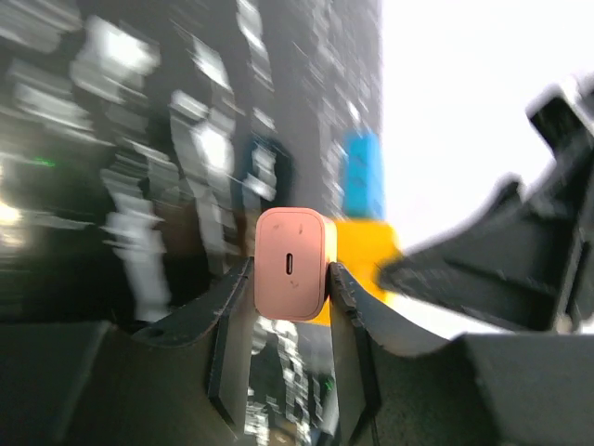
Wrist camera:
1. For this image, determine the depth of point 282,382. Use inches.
8.5 inches.
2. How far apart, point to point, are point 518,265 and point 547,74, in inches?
17.1 inches.
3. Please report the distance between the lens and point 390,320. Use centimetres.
8.8 centimetres.
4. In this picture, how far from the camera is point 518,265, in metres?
0.175 metres.
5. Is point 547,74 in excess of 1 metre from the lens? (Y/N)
N.
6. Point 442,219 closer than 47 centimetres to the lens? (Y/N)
N.
